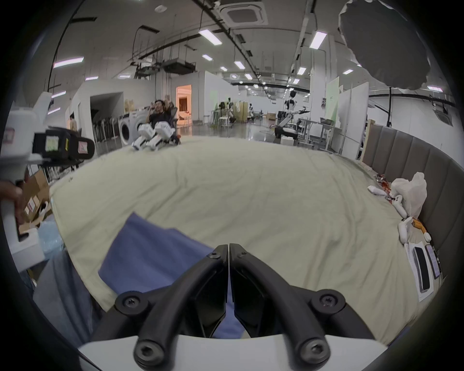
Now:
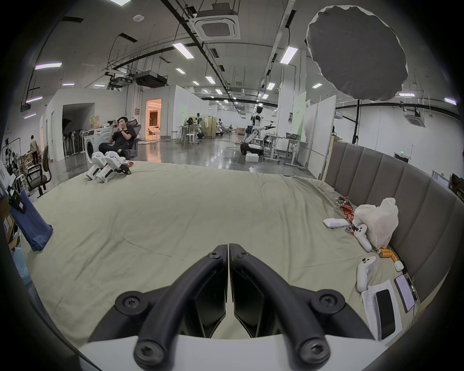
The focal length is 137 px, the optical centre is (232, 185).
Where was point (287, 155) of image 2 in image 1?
[321, 141]
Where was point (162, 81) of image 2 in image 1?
[190, 68]
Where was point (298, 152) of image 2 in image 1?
[332, 138]
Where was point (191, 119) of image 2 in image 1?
[223, 103]
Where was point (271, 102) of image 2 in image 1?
[302, 87]
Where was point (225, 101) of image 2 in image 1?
[255, 86]
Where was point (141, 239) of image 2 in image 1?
[217, 187]
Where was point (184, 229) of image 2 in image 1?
[258, 180]
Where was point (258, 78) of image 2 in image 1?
[287, 63]
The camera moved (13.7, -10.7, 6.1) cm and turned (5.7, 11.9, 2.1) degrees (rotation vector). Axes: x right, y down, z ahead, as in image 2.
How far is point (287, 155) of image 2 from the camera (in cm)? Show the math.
Match in image 1: (321, 141)
Lens distortion: too large to triangulate
Depth: about 450.4 cm
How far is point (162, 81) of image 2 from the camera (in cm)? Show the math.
Match in image 1: (190, 68)
Lens distortion: too large to triangulate
Depth: about 499.3 cm
